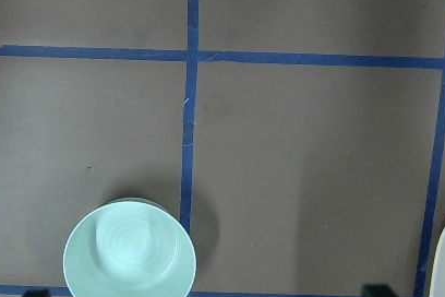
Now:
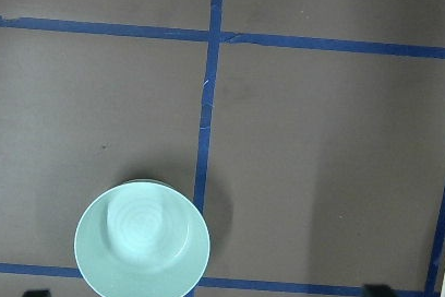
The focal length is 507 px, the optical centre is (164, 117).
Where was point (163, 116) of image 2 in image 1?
[146, 135]
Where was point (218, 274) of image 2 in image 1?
[208, 288]
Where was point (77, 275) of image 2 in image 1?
[68, 294]
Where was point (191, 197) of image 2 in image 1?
[177, 213]
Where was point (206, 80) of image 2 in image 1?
[187, 98]
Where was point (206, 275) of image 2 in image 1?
[196, 289]
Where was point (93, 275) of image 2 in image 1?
[83, 294]
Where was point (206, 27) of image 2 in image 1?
[184, 47]
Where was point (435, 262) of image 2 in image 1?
[422, 268]
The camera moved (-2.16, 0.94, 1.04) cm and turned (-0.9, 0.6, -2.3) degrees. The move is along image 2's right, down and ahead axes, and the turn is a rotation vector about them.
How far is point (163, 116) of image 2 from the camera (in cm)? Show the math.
Match in image 1: (146, 135)
Lens distortion: small
Corrected for the turn = (146, 135) rotated by (0.9, -0.6, 2.3) degrees = (140, 126)
Disparity in x = 140 - 163 = -23 px
Pixels from centre = 140 - 164 = -24 px
Depth = (focal length * move right - pixels from centre * move ahead) / disparity = (507 * (-2.16) - (-24) * 1.04) / (-23) = (-1095.12 - (-24.96)) / (-23) = -1070.16 / (-23) = 46.5 cm
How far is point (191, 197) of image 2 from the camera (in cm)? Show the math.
Match in image 1: (177, 213)
Lens distortion: small
Corrected for the turn = (177, 213) rotated by (0.9, -0.6, 2.3) degrees = (168, 205)
Disparity in x = 168 - 191 = -23 px
Pixels from centre = 168 - 164 = 4 px
Depth = (focal length * move right - pixels from centre * move ahead) / disparity = (507 * (-2.16) - 4 * 1.04) / (-23) = (-1095.12 - 4.16) / (-23) = -1099.28 / (-23) = 47.8 cm
